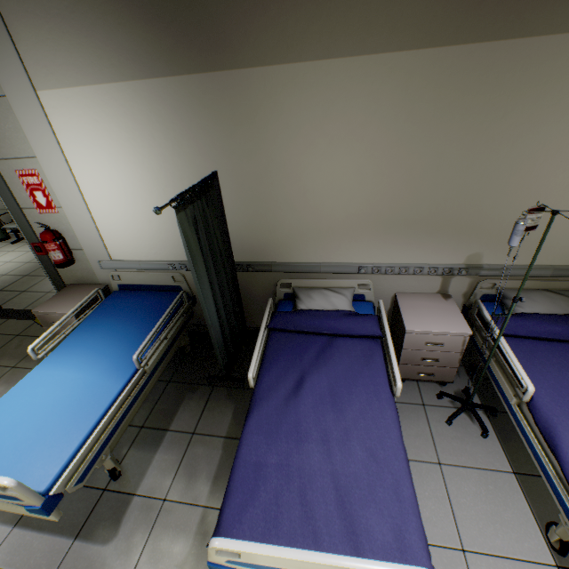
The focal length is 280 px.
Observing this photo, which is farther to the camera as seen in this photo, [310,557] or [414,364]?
[414,364]

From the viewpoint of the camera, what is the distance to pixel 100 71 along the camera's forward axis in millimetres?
2238

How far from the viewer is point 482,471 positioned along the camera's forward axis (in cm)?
209

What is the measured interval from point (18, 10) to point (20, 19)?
49mm

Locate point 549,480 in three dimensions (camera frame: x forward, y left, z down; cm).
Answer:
(166, -155, 115)

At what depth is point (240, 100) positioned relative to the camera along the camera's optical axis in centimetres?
220

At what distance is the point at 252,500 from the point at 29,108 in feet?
11.4

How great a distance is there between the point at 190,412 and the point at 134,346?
0.81 metres

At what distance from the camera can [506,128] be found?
2029mm

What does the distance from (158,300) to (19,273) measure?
435 cm

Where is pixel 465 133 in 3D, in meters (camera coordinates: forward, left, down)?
(2.08, -1.33, -1.10)

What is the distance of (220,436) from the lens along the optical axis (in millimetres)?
2459

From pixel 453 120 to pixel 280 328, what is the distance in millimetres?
2086

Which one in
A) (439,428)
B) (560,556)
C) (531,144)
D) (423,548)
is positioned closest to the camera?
(423,548)

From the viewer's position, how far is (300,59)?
200cm

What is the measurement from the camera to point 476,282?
268 centimetres

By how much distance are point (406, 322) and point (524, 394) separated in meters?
0.88

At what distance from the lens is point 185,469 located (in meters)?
2.25

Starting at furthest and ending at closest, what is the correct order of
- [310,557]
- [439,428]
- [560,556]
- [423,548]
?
[439,428] → [560,556] → [423,548] → [310,557]

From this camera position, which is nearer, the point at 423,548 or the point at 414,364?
the point at 423,548

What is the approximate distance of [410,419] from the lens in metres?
2.46

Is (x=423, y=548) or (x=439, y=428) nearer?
(x=423, y=548)

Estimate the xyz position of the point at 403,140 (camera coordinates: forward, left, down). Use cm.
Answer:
(217, -90, -110)
